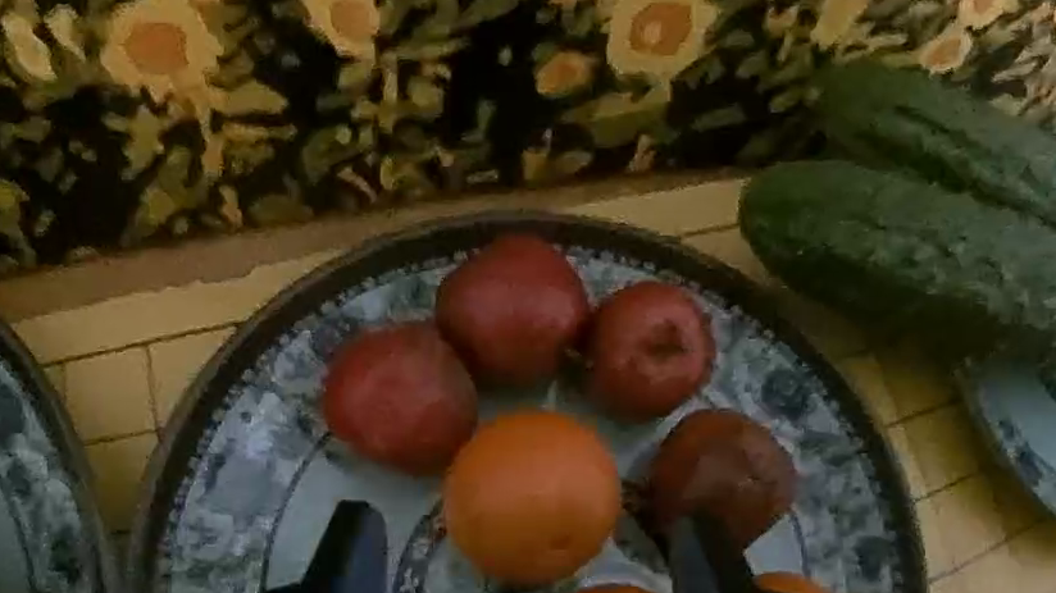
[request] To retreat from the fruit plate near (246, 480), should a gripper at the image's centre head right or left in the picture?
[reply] right
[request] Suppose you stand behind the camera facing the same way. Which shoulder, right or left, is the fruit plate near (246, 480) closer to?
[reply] left
